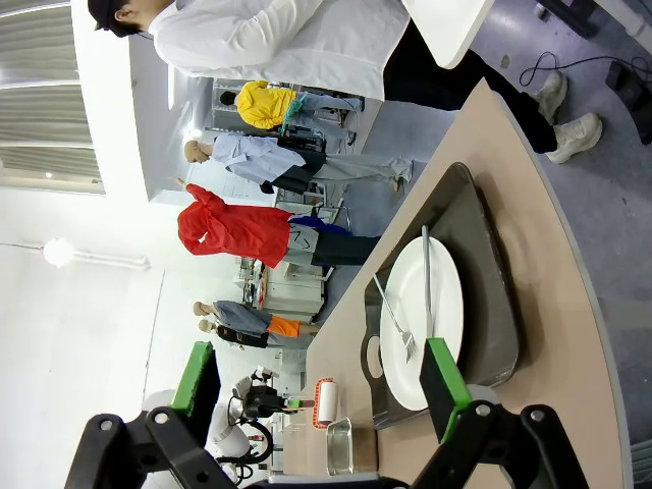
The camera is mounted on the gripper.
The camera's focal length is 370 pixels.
### Distance of the spot at pixel 107,408 from the lens?
(a) 4.03 m
(b) 2.17 m
(c) 1.17 m
(d) 7.50 m
a

### What's the spatial distance between the spot at pixel 547,426 and the spot at pixel 475,95?
(a) 0.24 m
(b) 0.50 m
b

### From the camera's point of view, is the spot at pixel 47,108 more than 2.2 m away?
(a) No
(b) Yes
b

